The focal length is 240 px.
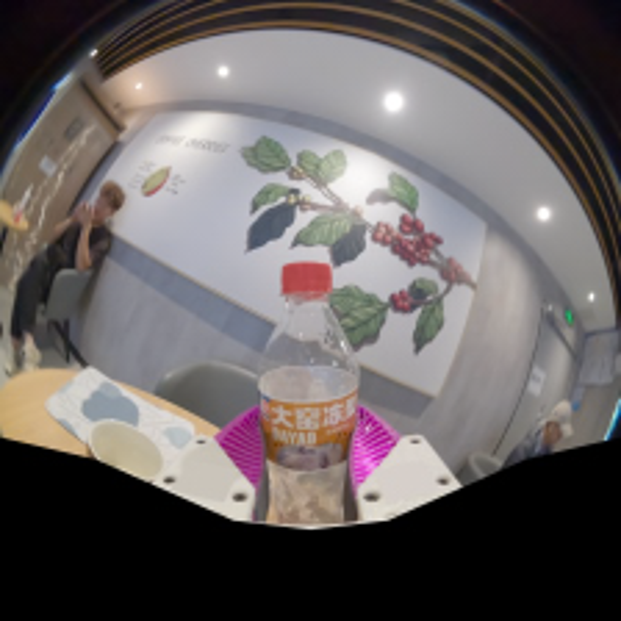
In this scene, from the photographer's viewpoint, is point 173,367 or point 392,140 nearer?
point 173,367

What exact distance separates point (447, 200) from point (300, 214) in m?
0.971

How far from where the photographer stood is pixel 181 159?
4.188ft

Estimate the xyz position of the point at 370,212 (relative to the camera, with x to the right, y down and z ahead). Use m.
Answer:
(0.327, -0.538, 1.238)

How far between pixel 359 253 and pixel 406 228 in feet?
1.100

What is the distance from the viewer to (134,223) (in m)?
1.221

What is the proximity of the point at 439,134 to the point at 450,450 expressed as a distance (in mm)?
2017

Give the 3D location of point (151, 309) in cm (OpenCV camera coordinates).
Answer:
(-92.6, -0.3, 118.7)

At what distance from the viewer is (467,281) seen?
1240mm

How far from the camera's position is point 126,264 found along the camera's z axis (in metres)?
1.205

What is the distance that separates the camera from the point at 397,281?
3.966 ft

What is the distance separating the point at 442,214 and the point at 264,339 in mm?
1285

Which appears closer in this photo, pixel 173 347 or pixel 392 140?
pixel 173 347

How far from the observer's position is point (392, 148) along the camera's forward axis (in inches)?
52.04

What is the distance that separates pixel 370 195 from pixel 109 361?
1.945m

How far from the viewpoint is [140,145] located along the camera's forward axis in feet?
4.293

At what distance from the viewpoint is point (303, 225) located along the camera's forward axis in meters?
1.214

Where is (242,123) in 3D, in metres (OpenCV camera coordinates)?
(-0.496, -1.354, 1.316)

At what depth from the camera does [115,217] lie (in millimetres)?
1228

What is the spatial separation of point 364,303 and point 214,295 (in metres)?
0.772
